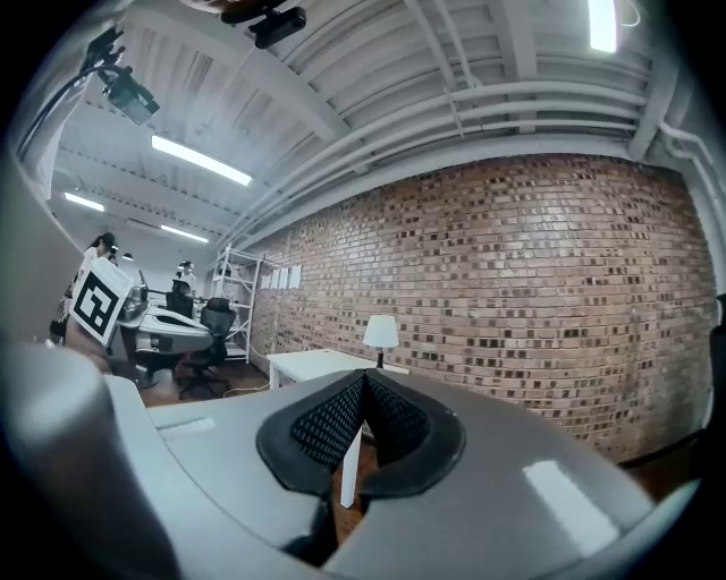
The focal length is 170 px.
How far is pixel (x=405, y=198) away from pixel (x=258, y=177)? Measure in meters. 2.41 m.
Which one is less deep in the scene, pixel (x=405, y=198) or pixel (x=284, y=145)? Pixel (x=405, y=198).
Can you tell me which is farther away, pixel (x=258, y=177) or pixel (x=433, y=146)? Pixel (x=258, y=177).
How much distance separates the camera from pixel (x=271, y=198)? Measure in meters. 2.45 m.
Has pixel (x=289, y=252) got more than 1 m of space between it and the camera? Yes.
